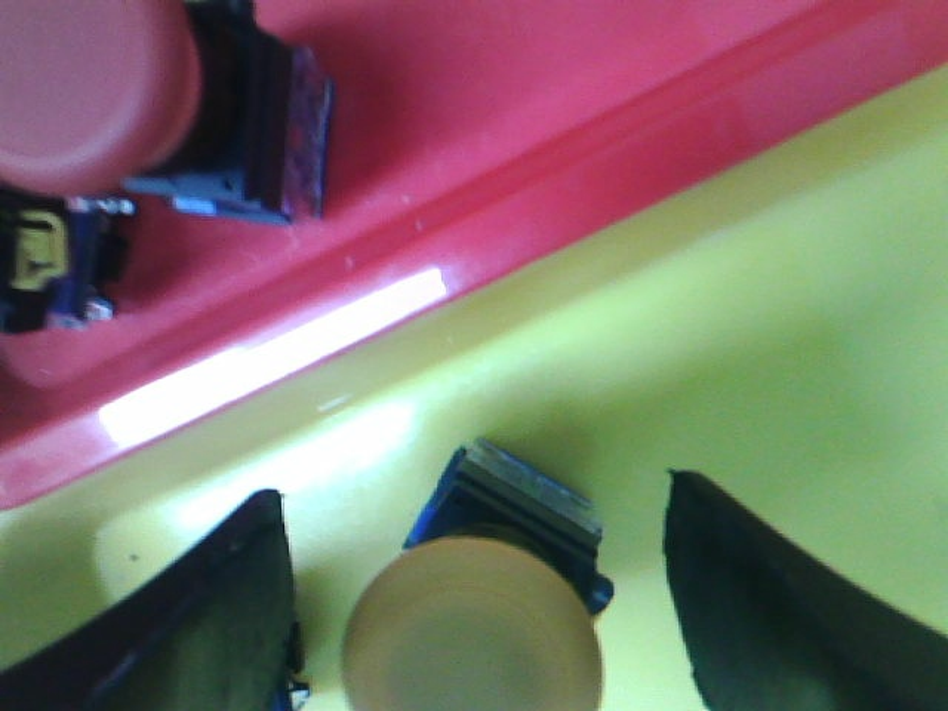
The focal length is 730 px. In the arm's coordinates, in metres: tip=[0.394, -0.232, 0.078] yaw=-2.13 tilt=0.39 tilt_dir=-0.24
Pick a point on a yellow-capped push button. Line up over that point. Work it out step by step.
Yellow-capped push button: at (477, 659)
Going straight down, the gripper lands at: (487, 538)
Error right in the image ≈ 0.001 m
Error up in the image ≈ -0.013 m
Image right, in the arm's axes = (cos(yaw), sin(yaw)) = (cos(-2.13), sin(-2.13)) = (-0.531, -0.848)
Image up, in the arm's axes = (-sin(yaw), cos(yaw)) = (0.848, -0.531)
Move = error right × image right + error up × image up = 0.001 × (-0.531, -0.848) + (-0.013) × (0.848, -0.531) = (-0.012, 0.006) m
Target = tip + move = (0.394, -0.232) + (-0.012, 0.006) = (0.382, -0.226) m
Length of the move = √((-0.012)² + 0.006²) = 0.013 m
Lined up already (within 0.02 m)? 0.013 < 0.02, so yes
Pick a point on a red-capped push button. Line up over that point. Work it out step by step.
Red-capped push button: at (88, 82)
Going straight down, the gripper lands at: (487, 538)
Error right in the image ≈ -0.049 m
Error up in the image ≈ 0.067 m
Image right, in the arm's axes = (cos(yaw), sin(yaw)) = (cos(-2.13), sin(-2.13)) = (-0.531, -0.848)
Image up, in the arm's axes = (-sin(yaw), cos(yaw)) = (0.848, -0.531)
Move = error right × image right + error up × image up = -0.049 × (-0.531, -0.848) + 0.067 × (0.848, -0.531) = (0.083, 0.006) m
Target = tip + move = (0.394, -0.232) + (0.083, 0.006) = (0.477, -0.226) m
Length of the move = √(0.083² + 0.006²) = 0.083 m
Lined up already (within 0.02 m)? 0.083 ≥ 0.02, so no
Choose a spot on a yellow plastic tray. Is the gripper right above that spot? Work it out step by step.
Yellow plastic tray: at (772, 328)
Going straight down, the gripper lands at: (487, 538)
Error right in the image ≈ 0.060 m
Error up in the image ≈ 0.033 m
Image right, in the arm's axes = (cos(yaw), sin(yaw)) = (cos(-2.13), sin(-2.13)) = (-0.531, -0.848)
Image up, in the arm's axes = (-sin(yaw), cos(yaw)) = (0.848, -0.531)
Move = error right × image right + error up × image up = 0.060 × (-0.531, -0.848) + 0.033 × (0.848, -0.531) = (-0.004, -0.068) m
Target = tip + move = (0.394, -0.232) + (-0.004, -0.068) = (0.390, -0.300) m
Length of the move = √((-0.004)² + (-0.068)²) = 0.068 m
Lined up (within 0.02 m)? 0.068 ≥ 0.02, so no
